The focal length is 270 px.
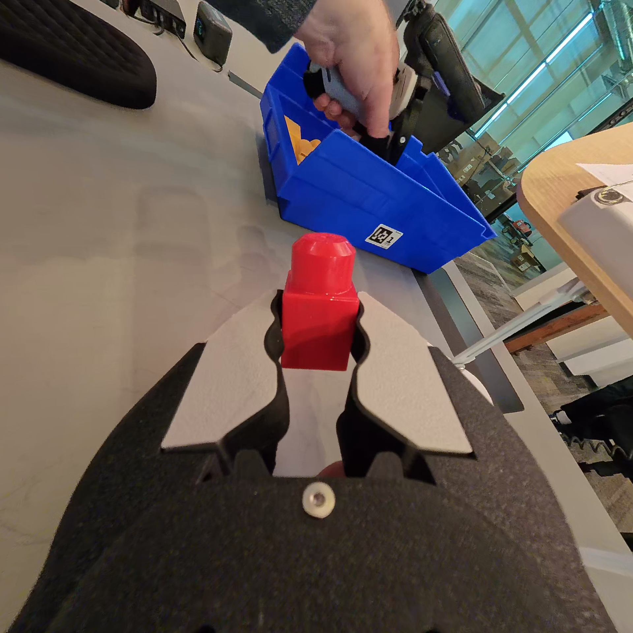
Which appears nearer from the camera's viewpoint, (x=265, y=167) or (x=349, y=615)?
(x=349, y=615)

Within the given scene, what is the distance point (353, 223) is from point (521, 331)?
70.64 inches

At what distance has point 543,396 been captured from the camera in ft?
7.621

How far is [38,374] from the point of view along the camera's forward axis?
0.391ft

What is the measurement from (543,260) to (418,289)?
604.0 centimetres

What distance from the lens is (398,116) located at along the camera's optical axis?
0.296 m

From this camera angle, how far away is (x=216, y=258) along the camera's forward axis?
8.31 inches

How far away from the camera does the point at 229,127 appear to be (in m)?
0.335

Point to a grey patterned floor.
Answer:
[507,281]

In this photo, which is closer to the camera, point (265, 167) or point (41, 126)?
point (41, 126)

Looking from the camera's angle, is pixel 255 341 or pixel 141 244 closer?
pixel 255 341

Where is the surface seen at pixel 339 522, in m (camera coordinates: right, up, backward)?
(0.004, -0.036, -0.046)

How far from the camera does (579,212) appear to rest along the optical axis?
147 mm

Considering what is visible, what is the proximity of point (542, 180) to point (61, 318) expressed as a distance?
0.301 m

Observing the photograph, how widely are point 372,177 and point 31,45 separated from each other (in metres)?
0.281

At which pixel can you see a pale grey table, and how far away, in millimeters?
[103, 239], 169 millimeters

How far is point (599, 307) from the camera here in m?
1.881

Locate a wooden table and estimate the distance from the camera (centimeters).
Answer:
(561, 192), 17.1 centimeters

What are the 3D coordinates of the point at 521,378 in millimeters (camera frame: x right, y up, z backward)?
(317, -96, -412)

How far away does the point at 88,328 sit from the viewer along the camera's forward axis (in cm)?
13.9
